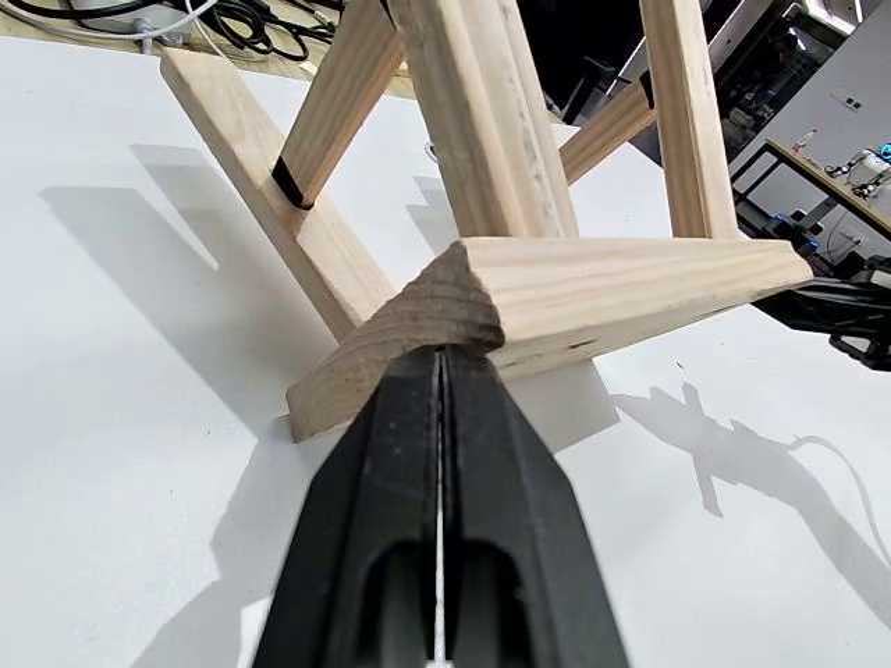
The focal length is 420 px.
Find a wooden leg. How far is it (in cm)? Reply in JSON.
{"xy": [481, 100], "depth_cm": 11.9}
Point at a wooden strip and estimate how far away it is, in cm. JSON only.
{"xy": [316, 244], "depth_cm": 21.2}
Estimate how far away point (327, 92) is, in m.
0.177
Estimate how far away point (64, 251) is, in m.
0.206
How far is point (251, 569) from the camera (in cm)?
15.7
